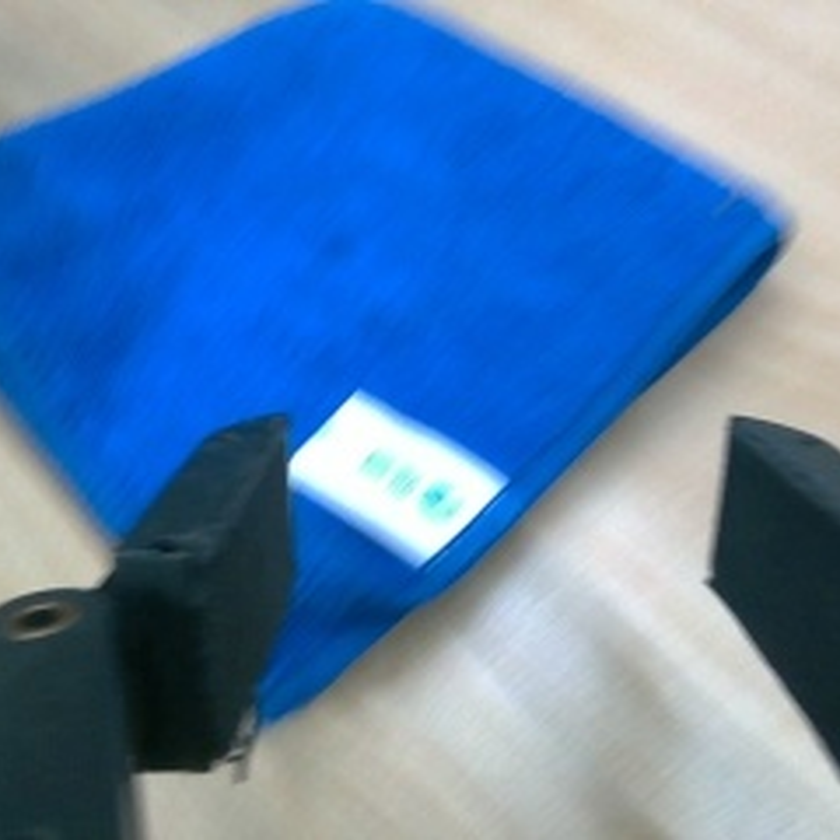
distance the white tag at pixel <383, 470> and the blue cloth at pixel <334, 218>
Reply in plain English.
About 6.7 centimeters, straight-line.

What does the white tag measure across? Reply in plain English.
I'd say 2.3 centimeters.

How far is the blue cloth from me, looking through this camera? Reply in plain English.
Roughly 17.6 centimeters.

From where this photo was taken, how far away is the white tag? Reply in plain English.
That's 14.1 centimeters.

